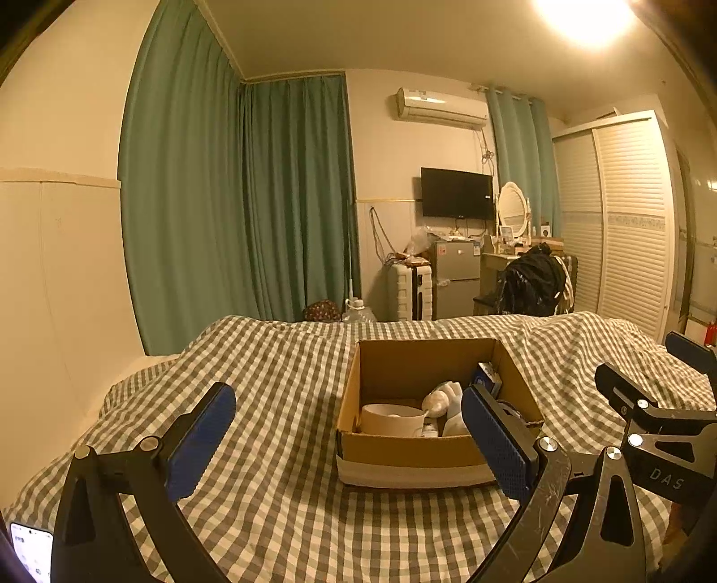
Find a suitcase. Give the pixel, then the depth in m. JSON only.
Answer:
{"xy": [410, 292], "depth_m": 1.941}

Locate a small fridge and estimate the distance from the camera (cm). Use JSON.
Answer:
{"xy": [455, 278], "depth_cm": 197.9}

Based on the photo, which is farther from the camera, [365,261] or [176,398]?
[365,261]

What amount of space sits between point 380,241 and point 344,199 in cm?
47.2

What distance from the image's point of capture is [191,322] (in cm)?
112.5

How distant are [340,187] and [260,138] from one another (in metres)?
0.86

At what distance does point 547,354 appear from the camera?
1.359 feet

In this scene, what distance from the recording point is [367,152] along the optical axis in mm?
2095

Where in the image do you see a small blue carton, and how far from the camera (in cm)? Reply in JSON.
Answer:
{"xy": [487, 377], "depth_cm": 34.4}

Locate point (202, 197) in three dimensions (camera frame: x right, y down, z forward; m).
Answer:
(-0.784, -0.587, 1.255)

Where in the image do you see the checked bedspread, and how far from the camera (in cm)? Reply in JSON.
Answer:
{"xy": [278, 368], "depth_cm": 41.4}

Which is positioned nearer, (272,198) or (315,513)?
(315,513)

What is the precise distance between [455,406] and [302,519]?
0.798 ft

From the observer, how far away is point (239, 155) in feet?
6.32

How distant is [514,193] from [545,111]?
1.31 metres

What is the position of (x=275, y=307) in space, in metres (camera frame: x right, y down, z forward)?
(-0.639, 0.008, 2.366)

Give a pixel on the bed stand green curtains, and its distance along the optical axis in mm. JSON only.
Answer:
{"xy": [242, 202], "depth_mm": 2028}

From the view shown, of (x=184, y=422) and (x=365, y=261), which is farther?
(x=365, y=261)

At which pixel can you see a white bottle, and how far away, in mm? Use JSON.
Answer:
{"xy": [442, 397], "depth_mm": 355}

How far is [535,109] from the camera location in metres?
1.92

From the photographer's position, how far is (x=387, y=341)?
0.39m

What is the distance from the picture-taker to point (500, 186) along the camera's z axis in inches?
85.64

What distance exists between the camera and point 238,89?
1733 mm
